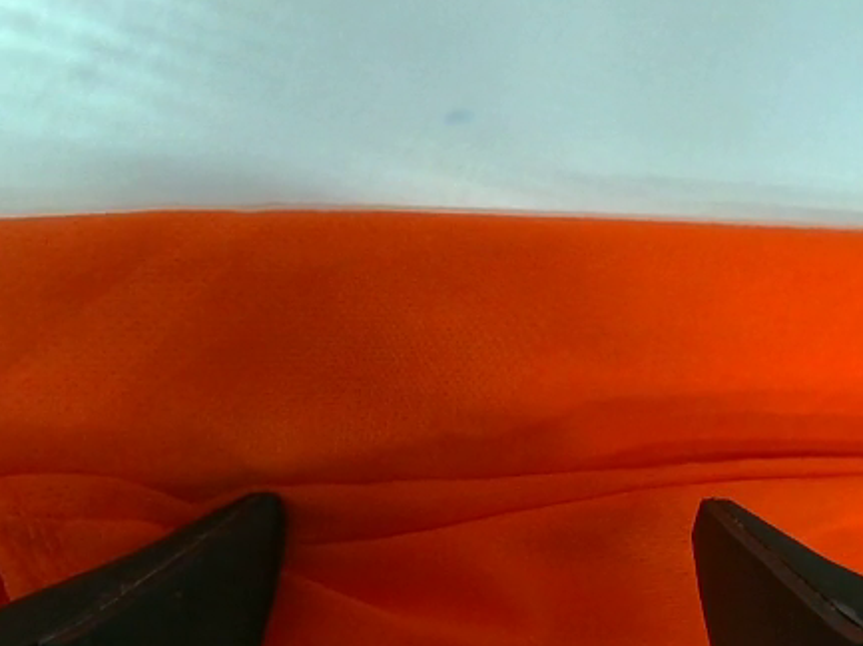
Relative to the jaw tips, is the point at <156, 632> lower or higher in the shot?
lower
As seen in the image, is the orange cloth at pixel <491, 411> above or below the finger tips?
above
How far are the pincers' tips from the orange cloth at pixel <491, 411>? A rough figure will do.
roughly 2 centimetres
